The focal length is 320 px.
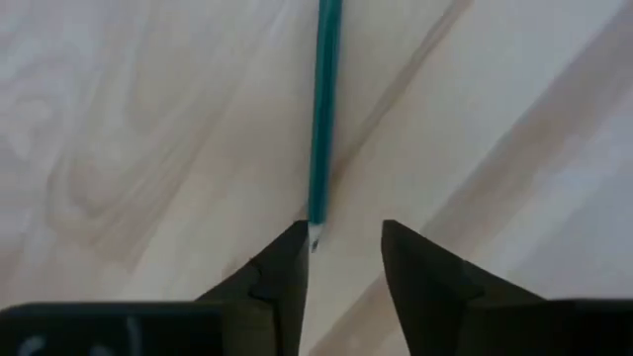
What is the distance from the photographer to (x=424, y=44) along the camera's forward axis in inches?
4.65

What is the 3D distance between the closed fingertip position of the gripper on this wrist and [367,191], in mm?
34

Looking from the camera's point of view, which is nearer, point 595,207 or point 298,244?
point 298,244

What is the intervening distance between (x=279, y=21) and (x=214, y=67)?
3.0cm

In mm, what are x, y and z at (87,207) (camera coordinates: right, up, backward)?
(-102, -12, -139)

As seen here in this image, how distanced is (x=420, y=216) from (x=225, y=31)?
10.9 centimetres

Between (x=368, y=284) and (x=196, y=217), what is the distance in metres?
0.086

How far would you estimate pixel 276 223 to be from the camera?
0.143 meters

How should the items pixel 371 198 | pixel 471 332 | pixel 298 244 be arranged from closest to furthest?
1. pixel 471 332
2. pixel 298 244
3. pixel 371 198

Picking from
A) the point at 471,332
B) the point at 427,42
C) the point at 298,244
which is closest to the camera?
the point at 471,332

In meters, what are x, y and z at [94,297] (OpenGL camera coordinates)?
(-0.110, -0.057, -0.155)

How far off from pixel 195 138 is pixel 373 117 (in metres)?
0.072

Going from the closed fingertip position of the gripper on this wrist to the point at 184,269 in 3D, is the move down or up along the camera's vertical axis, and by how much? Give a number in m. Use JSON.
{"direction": "down", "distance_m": 0.023}

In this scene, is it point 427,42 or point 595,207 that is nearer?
point 427,42

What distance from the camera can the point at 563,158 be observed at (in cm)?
13.4

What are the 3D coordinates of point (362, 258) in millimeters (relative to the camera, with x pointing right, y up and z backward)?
(20, -36, -149)

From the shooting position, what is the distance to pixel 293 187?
137 mm

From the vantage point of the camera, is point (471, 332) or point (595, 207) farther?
point (595, 207)

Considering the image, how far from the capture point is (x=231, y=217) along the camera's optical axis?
141mm

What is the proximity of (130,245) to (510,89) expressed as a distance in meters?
0.176

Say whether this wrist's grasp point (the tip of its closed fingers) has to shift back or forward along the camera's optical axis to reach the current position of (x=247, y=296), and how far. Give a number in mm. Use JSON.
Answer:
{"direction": "back", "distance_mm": 51}

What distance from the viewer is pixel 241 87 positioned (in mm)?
123

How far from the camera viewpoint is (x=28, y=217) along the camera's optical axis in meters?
0.140

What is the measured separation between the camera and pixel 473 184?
0.451 ft

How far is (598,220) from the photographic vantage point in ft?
0.472

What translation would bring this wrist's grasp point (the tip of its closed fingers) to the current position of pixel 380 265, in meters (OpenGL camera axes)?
(0.019, -0.021, -0.041)

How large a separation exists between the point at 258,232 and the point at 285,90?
6.4 cm
